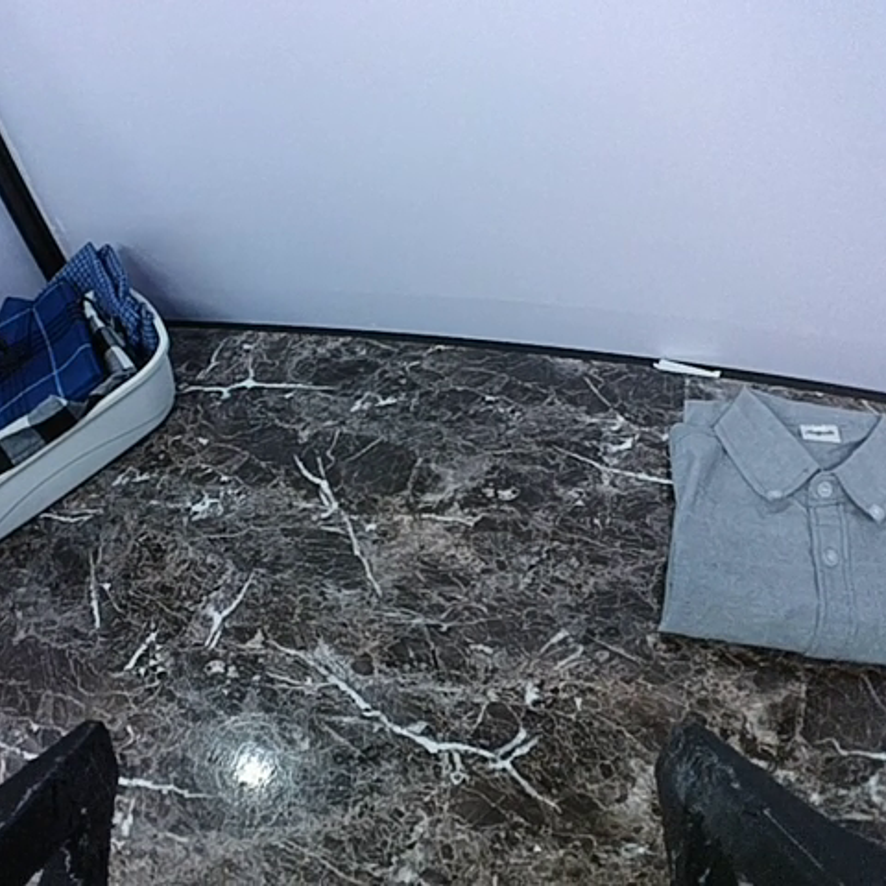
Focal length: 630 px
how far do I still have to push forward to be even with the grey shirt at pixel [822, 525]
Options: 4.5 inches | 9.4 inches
9.4 inches

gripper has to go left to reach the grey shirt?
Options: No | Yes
No

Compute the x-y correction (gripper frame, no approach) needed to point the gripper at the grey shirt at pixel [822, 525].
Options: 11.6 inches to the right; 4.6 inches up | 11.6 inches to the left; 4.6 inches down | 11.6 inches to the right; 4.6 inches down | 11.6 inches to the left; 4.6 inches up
11.6 inches to the right; 4.6 inches down

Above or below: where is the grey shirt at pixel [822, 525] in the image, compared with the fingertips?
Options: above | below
above

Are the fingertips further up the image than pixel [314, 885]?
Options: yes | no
yes

